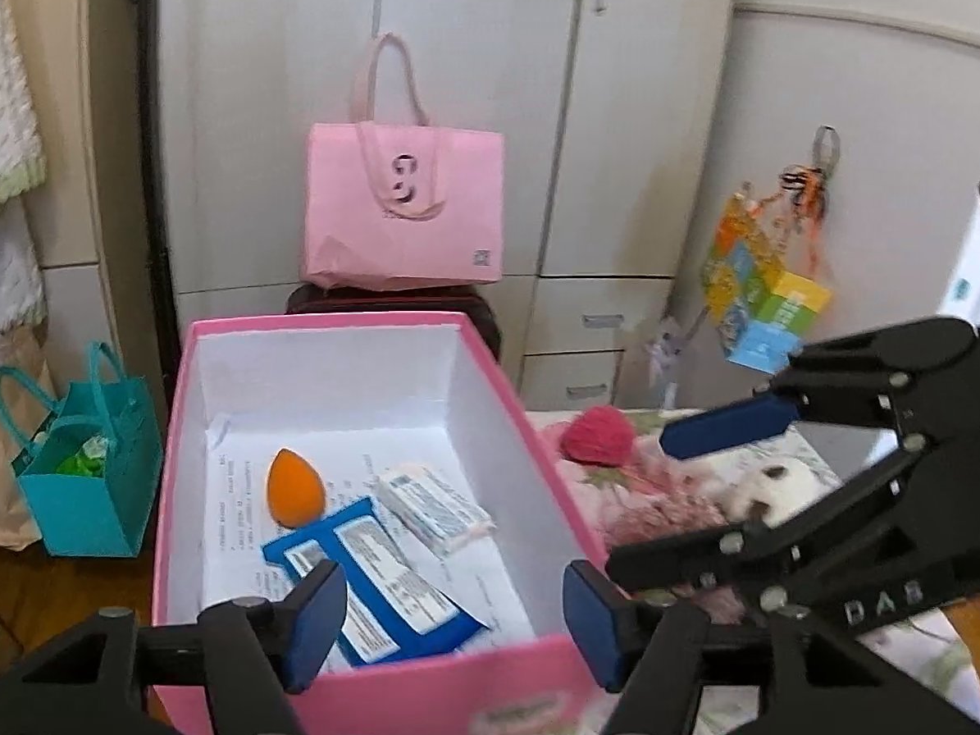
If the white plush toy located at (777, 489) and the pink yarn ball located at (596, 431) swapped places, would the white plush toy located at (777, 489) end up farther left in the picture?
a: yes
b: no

a

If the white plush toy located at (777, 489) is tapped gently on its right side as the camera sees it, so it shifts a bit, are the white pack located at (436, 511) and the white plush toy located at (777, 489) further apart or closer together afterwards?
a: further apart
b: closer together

b

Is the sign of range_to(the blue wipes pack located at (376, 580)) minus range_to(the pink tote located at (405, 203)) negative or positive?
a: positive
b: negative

b

